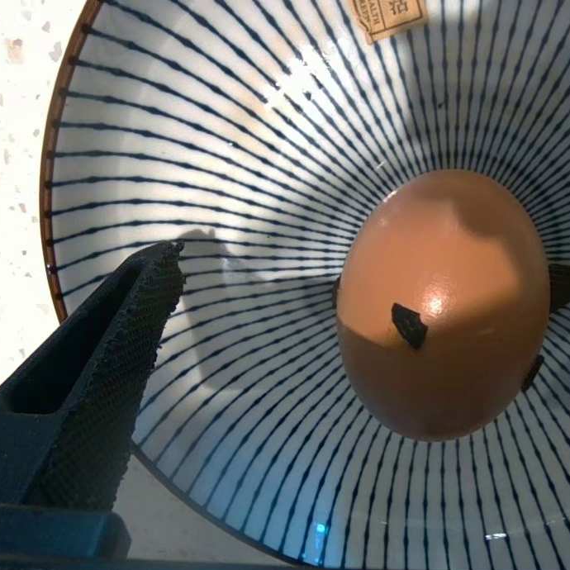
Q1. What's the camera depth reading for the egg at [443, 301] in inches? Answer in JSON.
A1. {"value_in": 3.7}

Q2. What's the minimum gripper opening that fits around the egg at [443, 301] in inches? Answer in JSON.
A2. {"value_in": 1.6}

